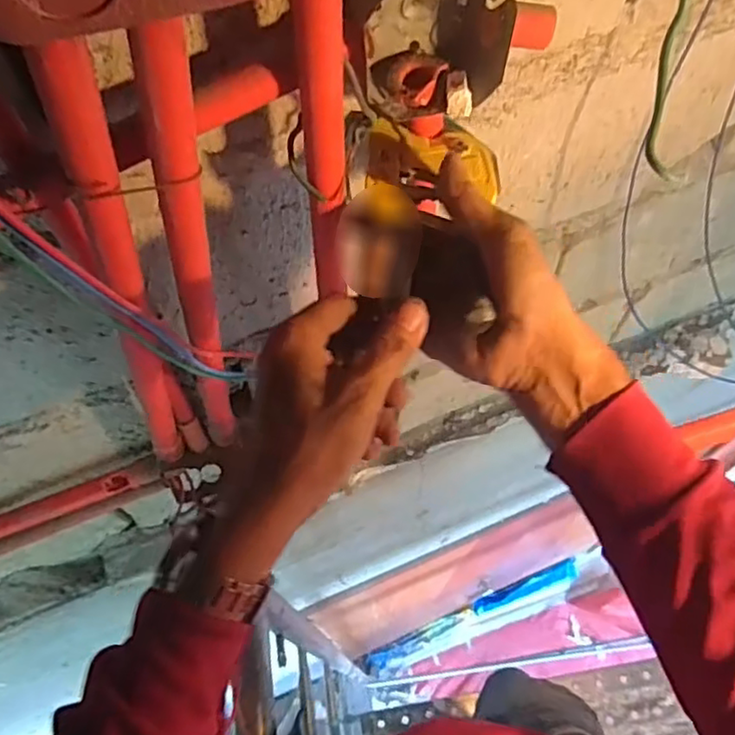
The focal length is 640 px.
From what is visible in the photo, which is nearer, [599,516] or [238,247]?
[599,516]

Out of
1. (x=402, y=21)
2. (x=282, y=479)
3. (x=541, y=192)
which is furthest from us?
(x=541, y=192)

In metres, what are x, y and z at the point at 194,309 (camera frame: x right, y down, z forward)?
(-0.126, -0.043, 0.464)

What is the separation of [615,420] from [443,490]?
1076mm

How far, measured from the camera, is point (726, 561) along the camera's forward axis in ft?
1.086

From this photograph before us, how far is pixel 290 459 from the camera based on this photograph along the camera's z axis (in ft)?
1.076

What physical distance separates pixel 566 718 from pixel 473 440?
1.636 feet

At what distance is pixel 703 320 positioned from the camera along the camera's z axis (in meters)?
1.143

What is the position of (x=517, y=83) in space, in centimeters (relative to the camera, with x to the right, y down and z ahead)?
(11.9, -22.6, 49.4)

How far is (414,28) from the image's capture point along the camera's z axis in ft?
1.330

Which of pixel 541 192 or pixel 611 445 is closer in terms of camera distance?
pixel 611 445

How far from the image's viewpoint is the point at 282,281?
594 mm

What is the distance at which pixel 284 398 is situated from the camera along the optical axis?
1.110 feet

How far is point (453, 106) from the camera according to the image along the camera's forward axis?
1.308 ft

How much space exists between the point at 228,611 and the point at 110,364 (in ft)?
1.153

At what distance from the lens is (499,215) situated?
0.380m

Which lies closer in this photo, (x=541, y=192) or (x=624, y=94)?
(x=624, y=94)

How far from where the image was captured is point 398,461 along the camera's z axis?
105.8 centimetres

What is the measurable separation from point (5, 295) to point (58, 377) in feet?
0.400

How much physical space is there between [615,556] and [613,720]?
4.014 ft

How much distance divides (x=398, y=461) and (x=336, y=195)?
69.8 cm

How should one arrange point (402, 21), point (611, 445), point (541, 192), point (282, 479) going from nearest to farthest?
1. point (282, 479)
2. point (611, 445)
3. point (402, 21)
4. point (541, 192)

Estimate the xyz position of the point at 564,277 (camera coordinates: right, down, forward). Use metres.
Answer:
(0.275, -0.127, 0.882)
